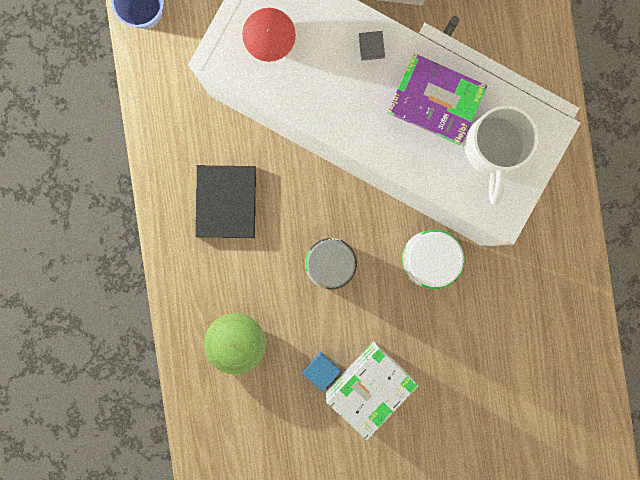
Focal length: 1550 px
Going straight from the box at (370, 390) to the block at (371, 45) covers 0.42 metres.
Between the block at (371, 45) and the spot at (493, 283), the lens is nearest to the block at (371, 45).
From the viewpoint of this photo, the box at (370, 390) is 1.88 metres away.
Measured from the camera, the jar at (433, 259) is 1.95 metres away.
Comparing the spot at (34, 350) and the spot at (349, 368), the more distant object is the spot at (34, 350).
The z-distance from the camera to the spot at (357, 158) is 1.77 metres.
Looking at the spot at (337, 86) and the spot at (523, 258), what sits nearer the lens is the spot at (337, 86).
